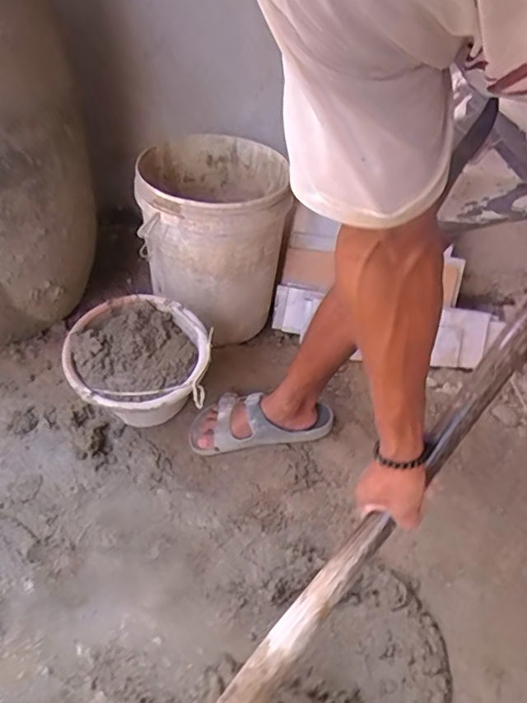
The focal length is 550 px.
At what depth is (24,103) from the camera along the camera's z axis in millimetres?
992

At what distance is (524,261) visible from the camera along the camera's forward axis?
1392 millimetres

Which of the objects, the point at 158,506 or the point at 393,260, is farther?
the point at 158,506

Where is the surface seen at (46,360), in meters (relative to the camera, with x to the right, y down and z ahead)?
(-0.474, 0.021, 1.203)

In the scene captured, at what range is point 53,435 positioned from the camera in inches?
42.62

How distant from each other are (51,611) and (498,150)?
95.3 cm

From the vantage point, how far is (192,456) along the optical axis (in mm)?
1053

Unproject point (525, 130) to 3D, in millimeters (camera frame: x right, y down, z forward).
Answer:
(261, -220, 549)

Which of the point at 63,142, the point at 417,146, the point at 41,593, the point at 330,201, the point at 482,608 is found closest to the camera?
the point at 417,146

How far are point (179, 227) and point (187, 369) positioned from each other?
27.6 cm

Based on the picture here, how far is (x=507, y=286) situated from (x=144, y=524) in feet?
3.700

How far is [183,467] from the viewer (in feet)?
3.435

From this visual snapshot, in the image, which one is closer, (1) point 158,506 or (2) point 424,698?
(2) point 424,698

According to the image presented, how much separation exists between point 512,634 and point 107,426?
77.6 cm

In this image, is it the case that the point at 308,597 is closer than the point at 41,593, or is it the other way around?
the point at 308,597

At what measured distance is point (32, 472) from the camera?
104.8 cm

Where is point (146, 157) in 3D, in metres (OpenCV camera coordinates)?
(-0.246, -0.407, 1.156)

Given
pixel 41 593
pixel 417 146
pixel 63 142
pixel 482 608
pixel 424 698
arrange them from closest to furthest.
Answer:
1. pixel 417 146
2. pixel 424 698
3. pixel 482 608
4. pixel 41 593
5. pixel 63 142

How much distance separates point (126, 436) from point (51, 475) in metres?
0.153

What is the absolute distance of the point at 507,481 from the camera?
1.053m

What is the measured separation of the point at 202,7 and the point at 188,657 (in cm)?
129.5

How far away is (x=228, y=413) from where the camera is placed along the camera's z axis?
105.7cm

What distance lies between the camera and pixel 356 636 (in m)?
0.854
